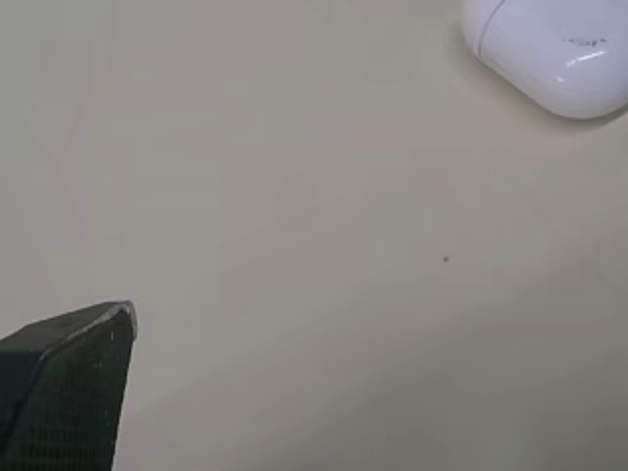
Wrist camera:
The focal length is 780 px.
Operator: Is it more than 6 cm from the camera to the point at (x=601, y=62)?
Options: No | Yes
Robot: Yes
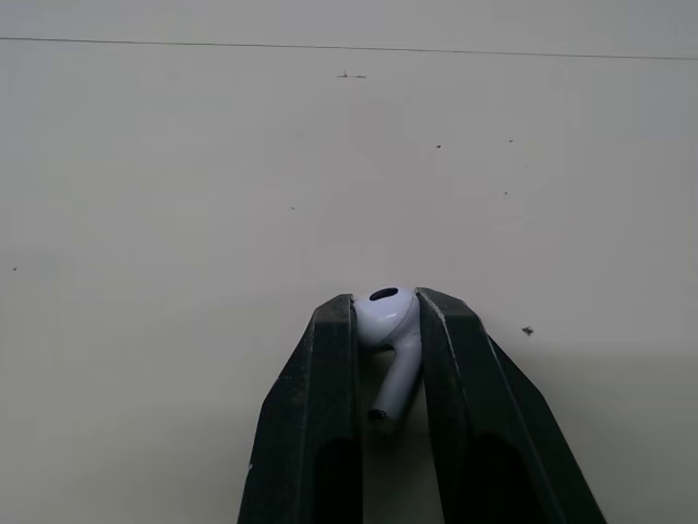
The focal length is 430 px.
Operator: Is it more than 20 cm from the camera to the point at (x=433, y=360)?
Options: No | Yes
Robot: No
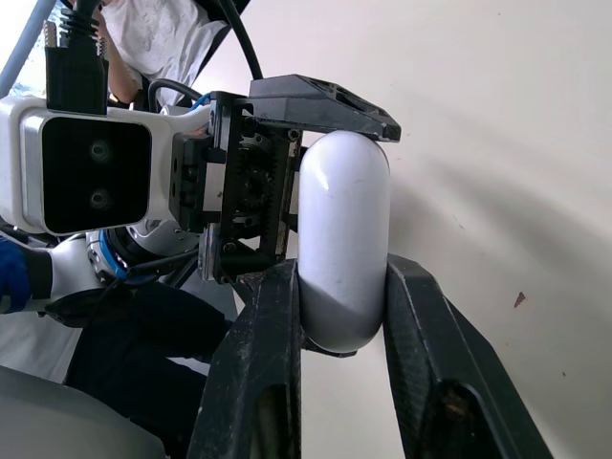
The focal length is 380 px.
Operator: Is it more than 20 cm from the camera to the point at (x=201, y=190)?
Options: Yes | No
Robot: No
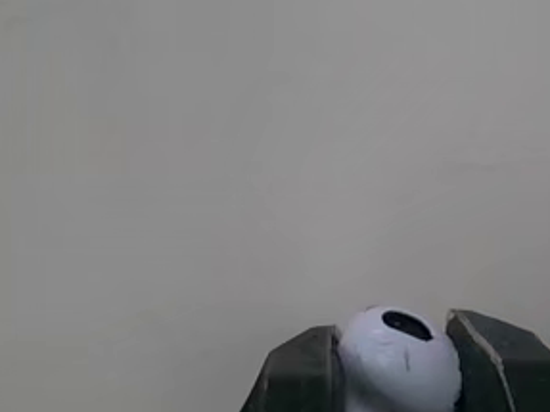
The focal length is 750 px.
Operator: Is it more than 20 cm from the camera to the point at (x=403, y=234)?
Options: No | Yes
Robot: No
